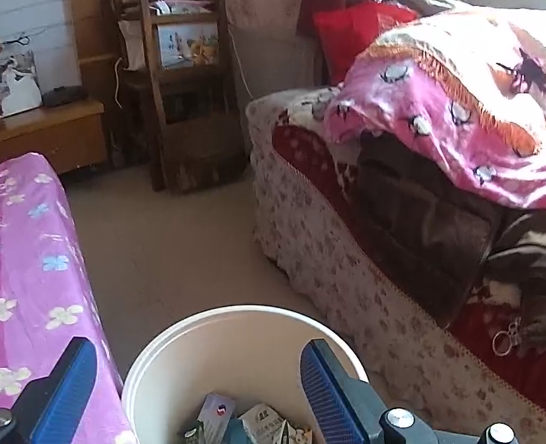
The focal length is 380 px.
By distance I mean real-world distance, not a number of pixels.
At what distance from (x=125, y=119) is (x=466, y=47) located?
1517 mm

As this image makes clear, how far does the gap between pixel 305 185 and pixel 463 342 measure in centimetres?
46.4

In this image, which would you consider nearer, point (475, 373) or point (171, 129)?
point (475, 373)

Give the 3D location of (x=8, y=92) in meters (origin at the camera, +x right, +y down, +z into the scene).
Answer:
(-1.146, -0.613, 1.302)

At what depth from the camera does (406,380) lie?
2.238 ft

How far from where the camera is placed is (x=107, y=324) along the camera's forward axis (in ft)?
2.892

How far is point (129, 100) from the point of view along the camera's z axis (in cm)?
161.6

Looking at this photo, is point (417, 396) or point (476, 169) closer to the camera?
point (476, 169)

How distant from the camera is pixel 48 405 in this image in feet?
0.231

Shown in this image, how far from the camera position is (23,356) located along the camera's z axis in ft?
0.880

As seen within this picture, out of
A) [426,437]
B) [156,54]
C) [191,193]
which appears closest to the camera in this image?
[426,437]

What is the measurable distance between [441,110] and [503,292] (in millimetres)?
294

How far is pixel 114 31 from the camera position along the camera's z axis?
4.958 ft

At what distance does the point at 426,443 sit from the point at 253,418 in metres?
0.492

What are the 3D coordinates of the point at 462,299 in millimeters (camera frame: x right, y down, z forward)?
(281, 105, 491)

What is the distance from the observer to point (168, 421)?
0.449 m

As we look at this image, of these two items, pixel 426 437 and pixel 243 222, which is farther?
pixel 243 222

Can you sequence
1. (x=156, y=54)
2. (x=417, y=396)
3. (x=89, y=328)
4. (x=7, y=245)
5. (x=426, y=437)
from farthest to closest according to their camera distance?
(x=156, y=54), (x=417, y=396), (x=7, y=245), (x=89, y=328), (x=426, y=437)

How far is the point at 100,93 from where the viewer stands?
62.82 inches

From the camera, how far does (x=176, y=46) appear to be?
1.337 metres

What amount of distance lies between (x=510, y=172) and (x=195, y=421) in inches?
24.68

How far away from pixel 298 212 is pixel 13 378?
2.314 ft

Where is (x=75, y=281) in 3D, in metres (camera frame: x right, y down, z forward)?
(-0.221, 0.067, 0.378)
